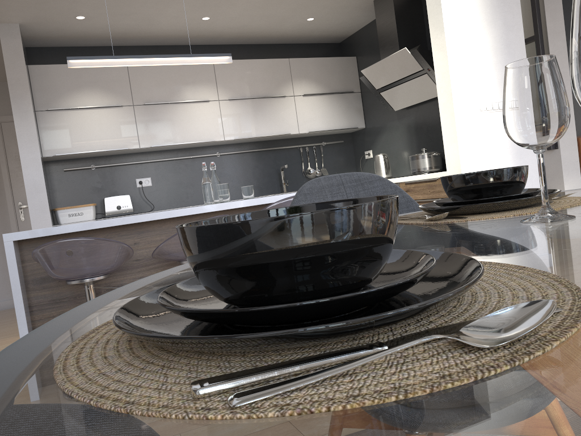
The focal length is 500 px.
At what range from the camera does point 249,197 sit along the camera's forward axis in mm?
3074

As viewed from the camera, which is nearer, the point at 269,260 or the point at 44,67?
the point at 269,260

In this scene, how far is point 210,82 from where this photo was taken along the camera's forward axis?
4959 millimetres

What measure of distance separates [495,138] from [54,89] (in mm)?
3676

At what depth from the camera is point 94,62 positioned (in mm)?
2966

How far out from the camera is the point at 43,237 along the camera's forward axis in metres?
2.68

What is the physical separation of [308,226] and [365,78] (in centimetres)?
484

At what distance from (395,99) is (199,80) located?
75.2 inches

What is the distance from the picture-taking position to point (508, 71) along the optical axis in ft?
2.25

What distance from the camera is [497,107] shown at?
3.66m

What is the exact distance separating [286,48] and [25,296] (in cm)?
403

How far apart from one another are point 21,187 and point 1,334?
200 centimetres

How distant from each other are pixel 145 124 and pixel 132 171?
0.53 m

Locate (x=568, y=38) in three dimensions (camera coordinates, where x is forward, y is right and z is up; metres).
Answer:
(6.04, 3.34, 2.15)

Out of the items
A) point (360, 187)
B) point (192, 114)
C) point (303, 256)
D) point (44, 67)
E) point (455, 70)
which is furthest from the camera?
point (192, 114)

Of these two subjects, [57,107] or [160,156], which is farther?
[160,156]

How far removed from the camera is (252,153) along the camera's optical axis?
5.46 meters

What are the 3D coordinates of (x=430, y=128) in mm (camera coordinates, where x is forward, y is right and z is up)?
(4667, 1297, 829)

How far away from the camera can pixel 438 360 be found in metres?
0.23

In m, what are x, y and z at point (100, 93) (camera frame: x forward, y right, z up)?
(4.56, -1.72, 1.13)

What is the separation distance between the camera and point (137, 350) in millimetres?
322

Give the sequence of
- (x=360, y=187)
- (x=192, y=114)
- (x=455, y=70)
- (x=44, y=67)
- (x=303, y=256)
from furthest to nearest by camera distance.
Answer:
(x=192, y=114) > (x=44, y=67) > (x=455, y=70) > (x=360, y=187) > (x=303, y=256)

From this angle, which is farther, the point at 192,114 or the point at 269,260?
the point at 192,114
